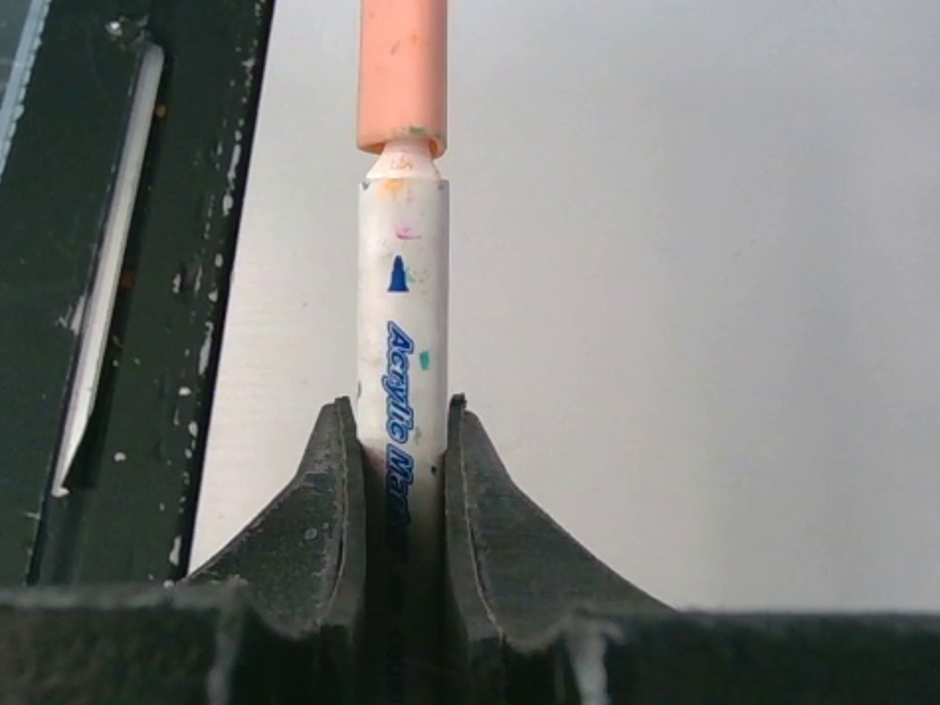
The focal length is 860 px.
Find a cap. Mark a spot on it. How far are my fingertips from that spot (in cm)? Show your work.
Where the fingertips would meet: pixel (411, 430), depth ≈ 14.9 cm
Cap: pixel (398, 96), depth ≈ 11.4 cm
Ahead = object depth − fingertip depth = 11.4 − 14.9 = -3.5 cm
Right of the fingertips ≈ -0.1 cm
Down from the fingertips ≈ -4.8 cm
Distance = √(ahead² + right² + down²) = √((-3.5)² + (-0.1)² + (-4.8)²) = 5.9 cm
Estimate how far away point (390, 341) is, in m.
0.116
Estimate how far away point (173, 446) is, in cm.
36.6
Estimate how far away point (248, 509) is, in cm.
35.6
